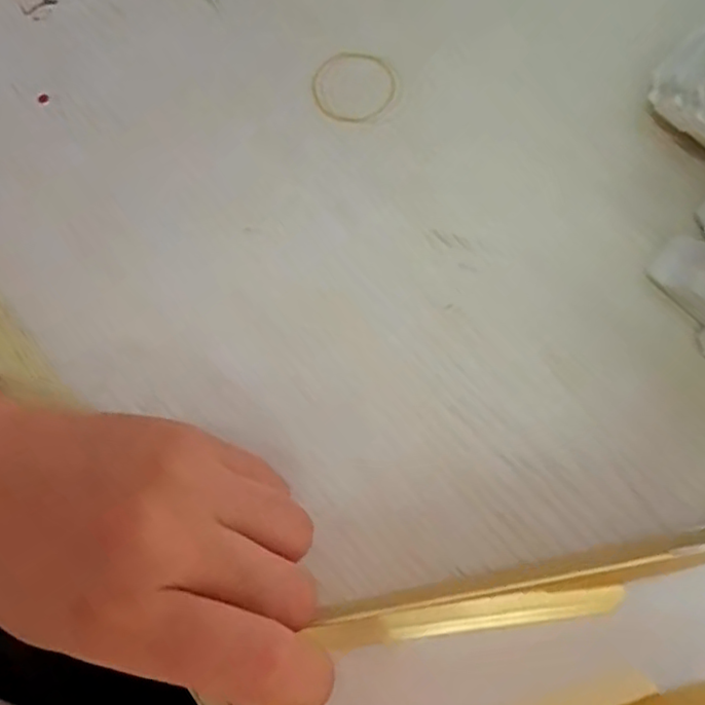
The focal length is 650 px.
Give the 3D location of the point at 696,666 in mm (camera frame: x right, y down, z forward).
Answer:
(101, 92, 190)

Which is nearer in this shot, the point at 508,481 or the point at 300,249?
the point at 508,481

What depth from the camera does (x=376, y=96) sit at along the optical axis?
26.8 centimetres

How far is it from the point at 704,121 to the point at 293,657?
0.719 feet

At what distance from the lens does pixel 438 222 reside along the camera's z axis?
250 mm

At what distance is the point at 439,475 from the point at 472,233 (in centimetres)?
9.4

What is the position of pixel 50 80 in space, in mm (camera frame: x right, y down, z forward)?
(-128, -116, 275)

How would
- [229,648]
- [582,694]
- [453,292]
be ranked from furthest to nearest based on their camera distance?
[453,292]
[582,694]
[229,648]

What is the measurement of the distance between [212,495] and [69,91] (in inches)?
7.94

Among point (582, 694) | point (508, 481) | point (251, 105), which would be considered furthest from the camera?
point (251, 105)

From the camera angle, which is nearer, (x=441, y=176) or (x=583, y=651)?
(x=583, y=651)

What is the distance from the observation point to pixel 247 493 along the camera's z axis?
0.573 feet

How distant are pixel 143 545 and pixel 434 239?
154 millimetres

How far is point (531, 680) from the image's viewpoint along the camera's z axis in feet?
0.630

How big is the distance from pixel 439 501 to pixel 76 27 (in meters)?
0.259

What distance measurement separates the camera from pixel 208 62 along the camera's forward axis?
0.933ft

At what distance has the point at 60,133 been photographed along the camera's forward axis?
0.269m

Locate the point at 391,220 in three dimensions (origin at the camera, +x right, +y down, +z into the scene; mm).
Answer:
(15, -51, 248)

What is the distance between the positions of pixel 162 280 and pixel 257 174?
0.188ft

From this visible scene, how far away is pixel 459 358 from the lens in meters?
0.232

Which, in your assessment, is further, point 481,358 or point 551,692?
point 481,358

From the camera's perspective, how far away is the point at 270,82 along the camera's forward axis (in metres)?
0.275

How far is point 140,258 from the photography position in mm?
248
